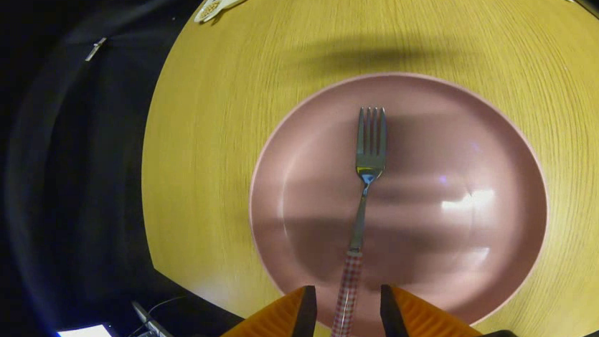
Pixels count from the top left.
Point to a wooden table. Answer: <214, 147>
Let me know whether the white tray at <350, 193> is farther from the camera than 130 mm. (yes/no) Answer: I'd need a view that shows the white tray, and this one doesn't.
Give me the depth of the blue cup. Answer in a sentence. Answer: I can't see the blue cup here.
